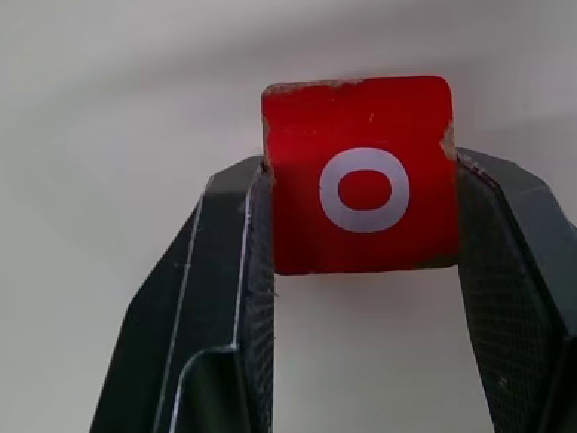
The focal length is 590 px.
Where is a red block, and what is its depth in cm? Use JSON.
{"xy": [361, 150], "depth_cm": 9.5}
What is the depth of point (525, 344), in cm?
6.5
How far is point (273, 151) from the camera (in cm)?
9.6
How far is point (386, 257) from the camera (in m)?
0.09
